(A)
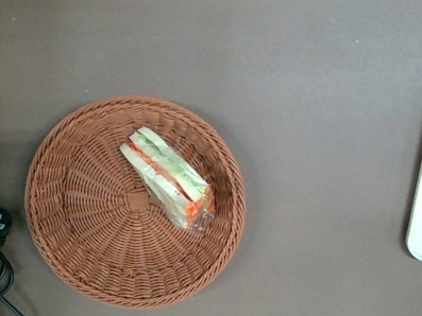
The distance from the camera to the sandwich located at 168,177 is 520 millimeters.
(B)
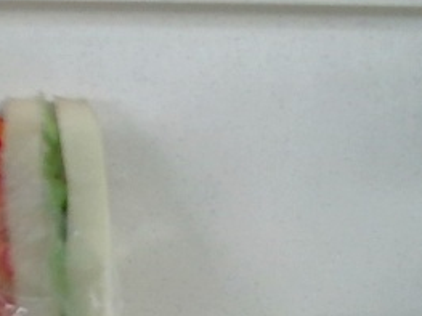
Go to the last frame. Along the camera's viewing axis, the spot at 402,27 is 235 millimeters out.
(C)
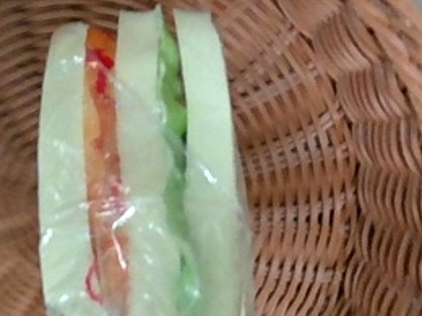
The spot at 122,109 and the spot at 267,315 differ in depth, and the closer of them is the spot at 122,109.
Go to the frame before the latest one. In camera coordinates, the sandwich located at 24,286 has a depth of 141 millimeters.
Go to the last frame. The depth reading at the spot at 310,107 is 234 millimeters.
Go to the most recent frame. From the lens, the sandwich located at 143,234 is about 121 millimeters away.
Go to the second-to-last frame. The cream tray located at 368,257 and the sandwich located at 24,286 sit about 141 millimeters from each other.
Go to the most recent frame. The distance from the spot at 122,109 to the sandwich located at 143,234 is 24 millimeters.
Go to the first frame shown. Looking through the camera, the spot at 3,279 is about 600 millimeters away.
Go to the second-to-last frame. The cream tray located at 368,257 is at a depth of 239 millimeters.
